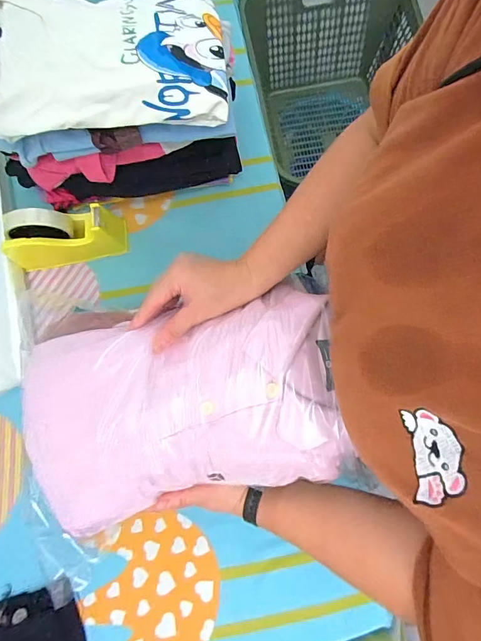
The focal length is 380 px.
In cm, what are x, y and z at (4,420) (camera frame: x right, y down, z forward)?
(-32.3, 13.2, 59.3)

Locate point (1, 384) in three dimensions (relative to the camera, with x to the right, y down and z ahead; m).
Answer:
(-0.328, 0.082, 0.587)

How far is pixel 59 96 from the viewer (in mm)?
450

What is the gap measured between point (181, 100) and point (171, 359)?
1.062 ft

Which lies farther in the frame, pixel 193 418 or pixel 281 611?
pixel 281 611

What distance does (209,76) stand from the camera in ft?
1.50

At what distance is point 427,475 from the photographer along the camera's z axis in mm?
221

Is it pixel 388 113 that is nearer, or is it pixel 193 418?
pixel 388 113

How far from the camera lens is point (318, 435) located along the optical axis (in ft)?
1.17

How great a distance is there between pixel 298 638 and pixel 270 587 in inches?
2.39

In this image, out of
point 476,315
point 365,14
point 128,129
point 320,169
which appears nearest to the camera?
point 476,315

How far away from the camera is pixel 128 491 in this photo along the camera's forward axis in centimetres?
41.6

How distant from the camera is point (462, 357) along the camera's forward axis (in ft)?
0.66

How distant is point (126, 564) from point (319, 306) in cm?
42.0

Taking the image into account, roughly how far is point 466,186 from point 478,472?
14.8 cm

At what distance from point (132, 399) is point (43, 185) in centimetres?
39.0

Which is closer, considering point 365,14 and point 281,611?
point 281,611

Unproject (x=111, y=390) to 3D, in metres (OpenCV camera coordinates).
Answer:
(-0.120, 0.063, 0.393)

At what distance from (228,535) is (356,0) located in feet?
3.95

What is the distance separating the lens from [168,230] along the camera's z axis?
62.3 cm

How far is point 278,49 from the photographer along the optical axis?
96.7cm

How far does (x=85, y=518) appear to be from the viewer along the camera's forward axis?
435mm

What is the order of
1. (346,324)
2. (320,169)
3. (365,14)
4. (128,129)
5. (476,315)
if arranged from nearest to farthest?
(476,315) < (346,324) < (320,169) < (128,129) < (365,14)
